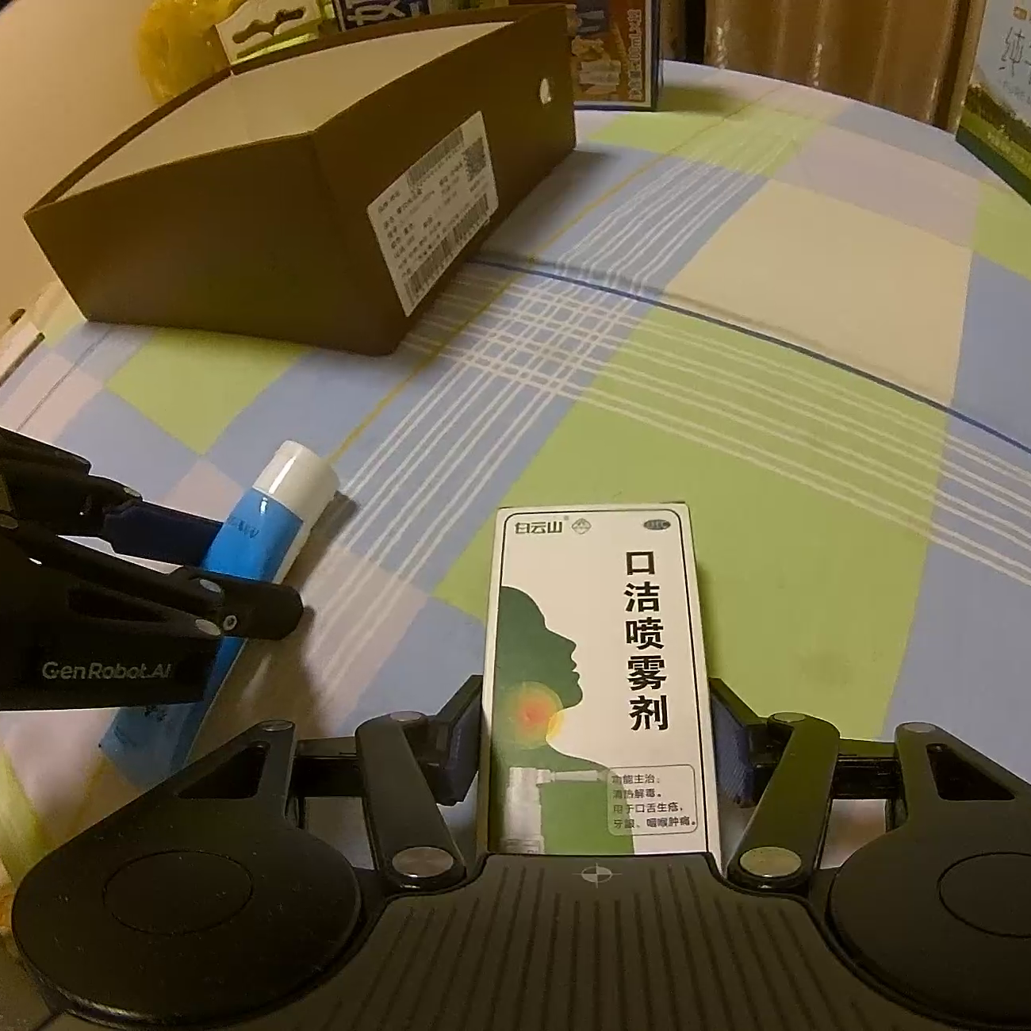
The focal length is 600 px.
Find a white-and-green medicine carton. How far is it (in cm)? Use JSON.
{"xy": [595, 678], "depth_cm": 12.8}
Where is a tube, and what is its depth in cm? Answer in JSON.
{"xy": [264, 531], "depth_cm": 18.2}
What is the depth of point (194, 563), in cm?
18.1
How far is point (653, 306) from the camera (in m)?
0.266
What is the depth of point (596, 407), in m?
0.234
